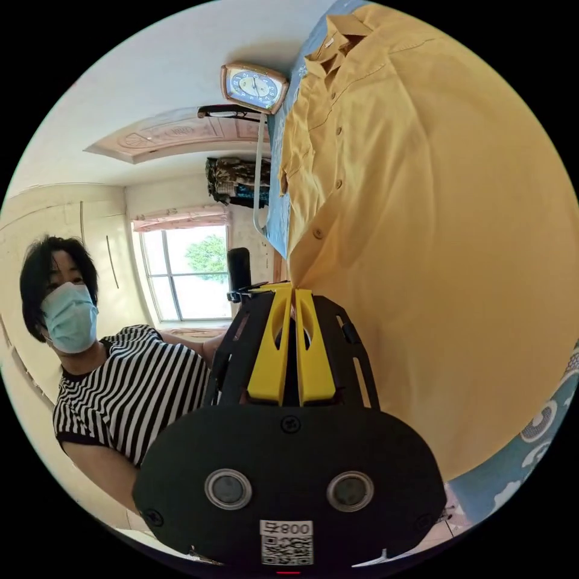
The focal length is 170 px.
Operator: Along the viewing direction, how far away is the point at (151,254)? (in meters) Round it.
Robot: Approximately 3.1m.
Operator: Along the viewing direction, how far away is the point at (258,256)? (in meters) Round it.
Robot: It's roughly 3.8m from the lens.
Operator: Measure how far the point at (213,206) and the point at (258,256) are from each other. (in meters) Round it.
Robot: About 1.5m, straight-line.
Operator: How big is the depth gap between the point at (215,258) and the point at (213,206)? (in meters) Round it.
Robot: The point at (215,258) is 0.6m farther back.
Operator: What is the distance between the camera and the point at (203,293)? (in meters) Round it.
Robot: About 3.9m from the camera.
